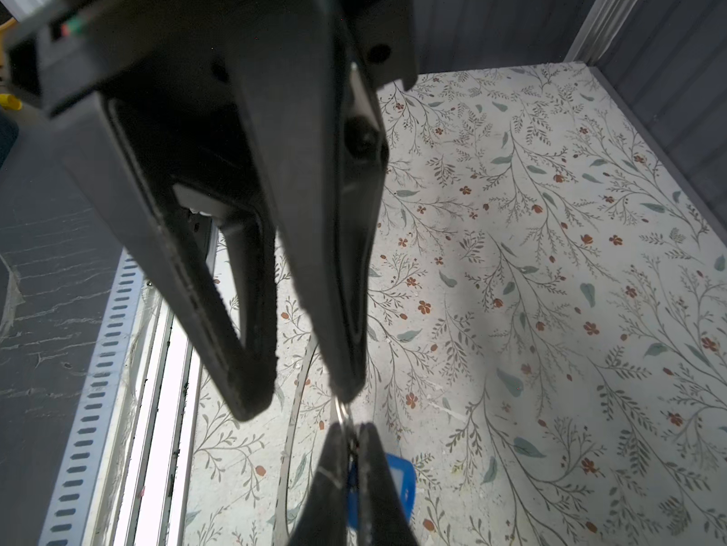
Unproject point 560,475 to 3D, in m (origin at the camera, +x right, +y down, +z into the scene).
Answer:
(0.195, 0.187, 0.313)

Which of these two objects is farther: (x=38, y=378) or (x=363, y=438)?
(x=38, y=378)

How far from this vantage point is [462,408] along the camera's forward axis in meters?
0.338

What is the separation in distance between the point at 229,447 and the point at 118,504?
10.9 cm

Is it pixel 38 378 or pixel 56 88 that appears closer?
pixel 56 88

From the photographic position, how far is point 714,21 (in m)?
0.455

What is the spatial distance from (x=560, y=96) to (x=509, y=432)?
0.569 meters

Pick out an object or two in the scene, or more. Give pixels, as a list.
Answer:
- blue tag (400, 476)

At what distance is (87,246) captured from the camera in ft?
1.364

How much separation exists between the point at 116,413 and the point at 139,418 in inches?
1.01

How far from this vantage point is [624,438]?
329mm

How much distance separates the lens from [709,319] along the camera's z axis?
0.388 meters

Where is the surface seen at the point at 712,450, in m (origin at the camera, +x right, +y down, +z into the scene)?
(0.354, 0.168, 0.327)

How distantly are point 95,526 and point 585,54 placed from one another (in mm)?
1027

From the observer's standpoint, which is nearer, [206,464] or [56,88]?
[56,88]

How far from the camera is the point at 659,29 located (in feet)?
1.728

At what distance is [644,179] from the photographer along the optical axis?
48.5 centimetres

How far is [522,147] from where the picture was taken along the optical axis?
0.517m
